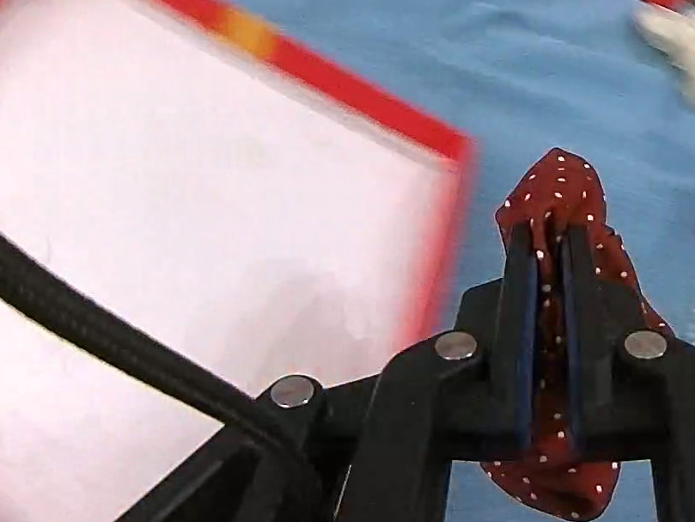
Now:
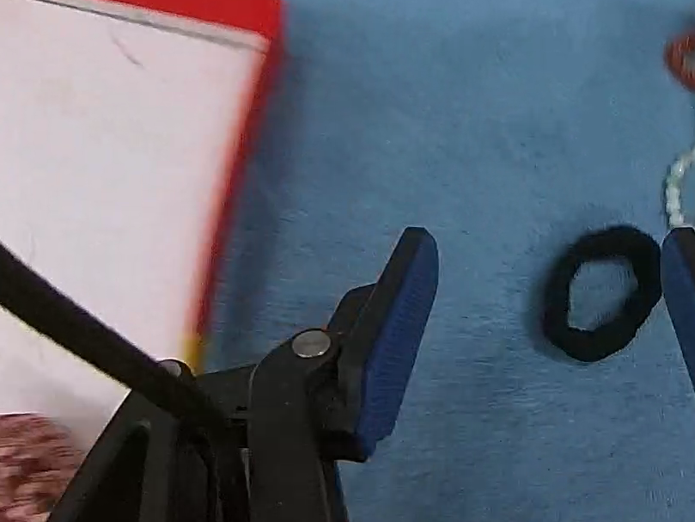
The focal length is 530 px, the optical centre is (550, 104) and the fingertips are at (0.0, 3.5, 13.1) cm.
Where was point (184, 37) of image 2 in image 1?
[381, 145]
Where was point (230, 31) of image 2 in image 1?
[430, 156]
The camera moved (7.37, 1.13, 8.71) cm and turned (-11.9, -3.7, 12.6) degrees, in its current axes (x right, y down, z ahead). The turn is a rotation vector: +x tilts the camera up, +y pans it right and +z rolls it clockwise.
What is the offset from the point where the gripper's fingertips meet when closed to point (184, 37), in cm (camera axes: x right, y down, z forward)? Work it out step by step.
In image 1: (381, 145)
Lens distortion: too large to triangulate
Depth by eye ≈ 16.3 cm
Right of the camera ≈ -13.8 cm
Down from the camera ≈ -2.5 cm
From the fingertips = (right, down, depth) - fingertips = (-13.8, -2.5, 16.3) - (0.0, 3.5, 13.1) = (-13.8, -6.0, 3.2) cm
Between the fingers? no
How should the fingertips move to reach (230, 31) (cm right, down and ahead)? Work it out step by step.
In image 1: (430, 156)
Lens distortion: too large to triangulate
Depth by eye ≈ 17.0 cm
Right of the camera ≈ -11.9 cm
Down from the camera ≈ -2.7 cm
From the fingertips = (right, down, depth) - fingertips = (-11.9, -2.7, 17.0) - (0.0, 3.5, 13.1) = (-11.9, -6.2, 3.9) cm
Between the fingers? no
